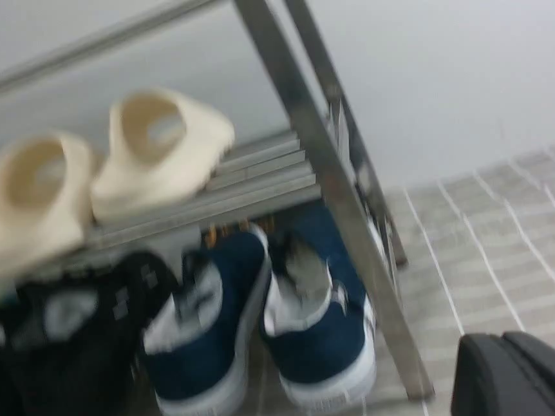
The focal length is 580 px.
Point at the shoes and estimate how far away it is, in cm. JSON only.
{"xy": [208, 334], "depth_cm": 45.4}
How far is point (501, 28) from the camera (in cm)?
68.5
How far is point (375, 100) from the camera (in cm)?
75.1
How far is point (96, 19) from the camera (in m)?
0.696
